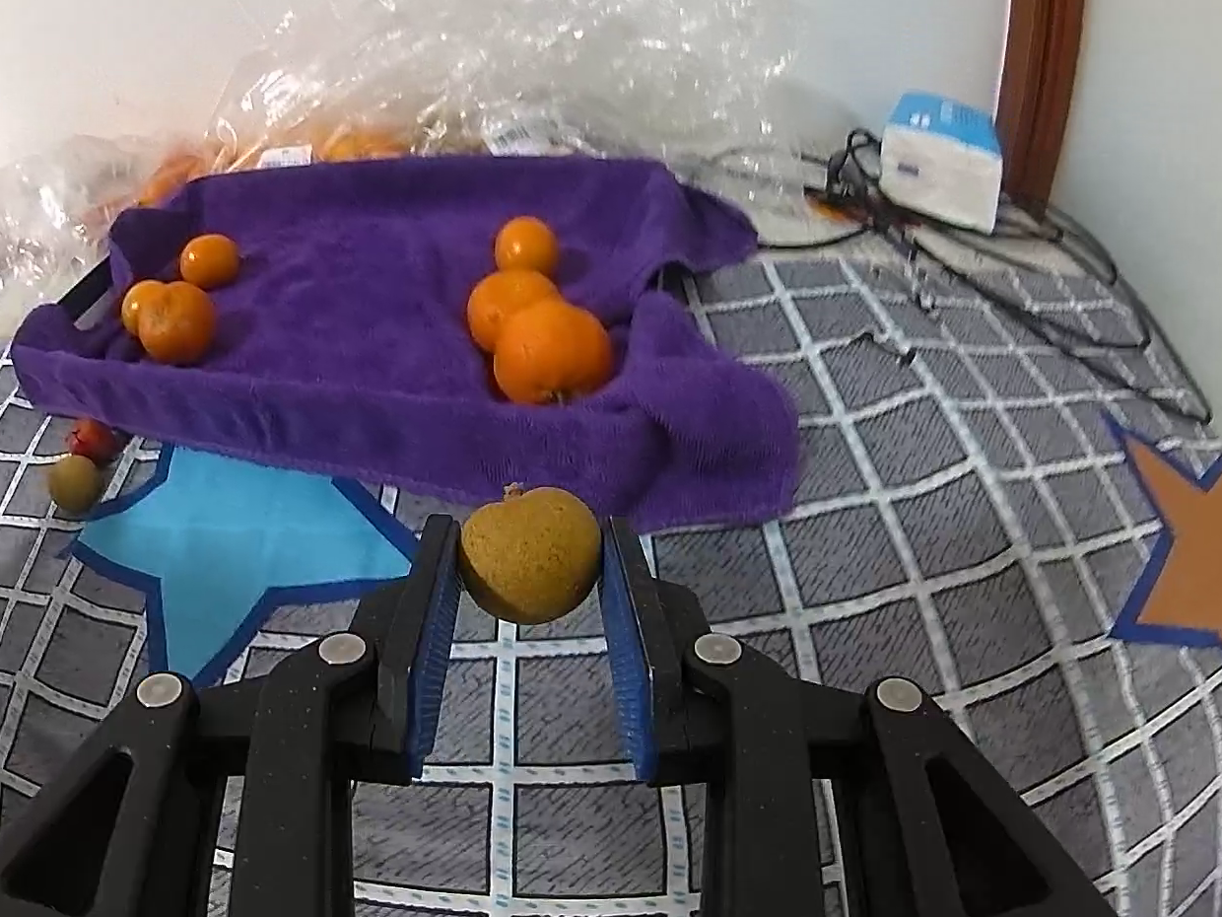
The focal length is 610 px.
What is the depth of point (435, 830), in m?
0.121
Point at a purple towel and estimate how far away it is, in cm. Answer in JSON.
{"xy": [345, 360], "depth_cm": 25.9}
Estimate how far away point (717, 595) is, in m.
0.167
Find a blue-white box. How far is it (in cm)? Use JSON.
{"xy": [941, 164], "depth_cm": 31.4}
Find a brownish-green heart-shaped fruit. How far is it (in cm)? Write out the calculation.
Position in the image: (530, 546)
Edge pixels: (526, 623), (533, 490)
Apparent span = √((533 - 526)² + (623 - 490)²) = 133 px
Actual span ≈ 2.5 cm
Depth = focal length · actual span / apparent span = 610 · 2.5 / 133 = 11.5 cm
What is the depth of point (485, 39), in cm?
40.2
